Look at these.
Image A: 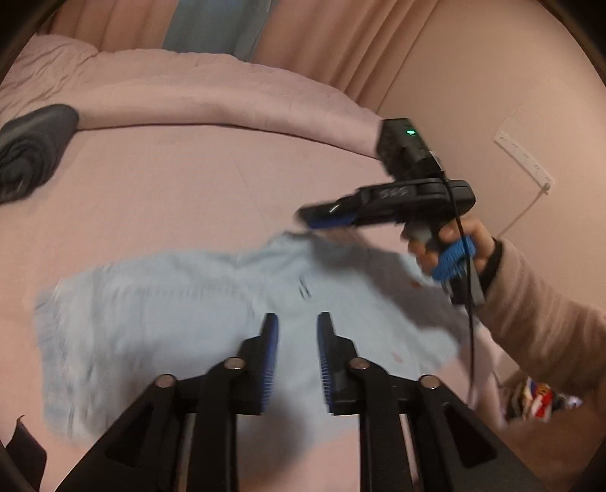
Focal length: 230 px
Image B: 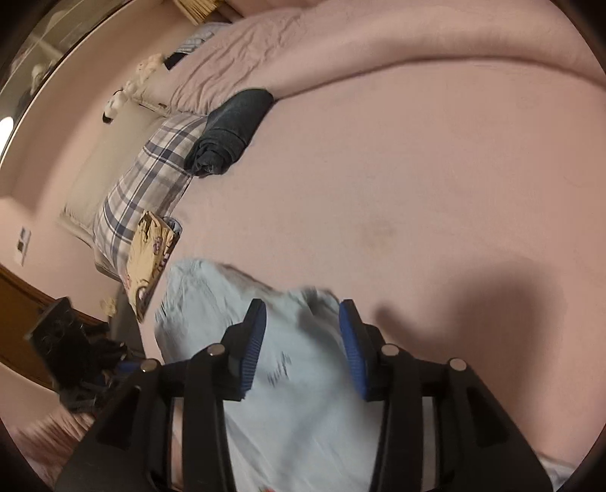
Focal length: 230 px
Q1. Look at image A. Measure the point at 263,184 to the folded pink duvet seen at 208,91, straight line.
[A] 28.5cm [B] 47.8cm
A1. A

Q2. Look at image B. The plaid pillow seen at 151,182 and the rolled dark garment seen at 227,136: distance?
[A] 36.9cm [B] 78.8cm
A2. A

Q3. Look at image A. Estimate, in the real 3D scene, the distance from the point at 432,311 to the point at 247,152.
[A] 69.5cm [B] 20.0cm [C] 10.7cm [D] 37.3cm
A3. D

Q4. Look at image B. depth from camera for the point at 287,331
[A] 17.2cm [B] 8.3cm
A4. A

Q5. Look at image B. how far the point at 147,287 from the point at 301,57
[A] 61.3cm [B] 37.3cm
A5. A

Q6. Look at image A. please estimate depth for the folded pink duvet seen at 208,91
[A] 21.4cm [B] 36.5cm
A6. B

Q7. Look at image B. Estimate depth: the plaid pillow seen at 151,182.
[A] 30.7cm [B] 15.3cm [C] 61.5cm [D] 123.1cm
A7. C

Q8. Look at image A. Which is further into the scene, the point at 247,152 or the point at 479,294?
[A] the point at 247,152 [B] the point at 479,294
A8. A

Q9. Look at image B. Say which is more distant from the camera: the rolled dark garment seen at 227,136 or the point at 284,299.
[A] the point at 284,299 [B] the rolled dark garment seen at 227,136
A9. B

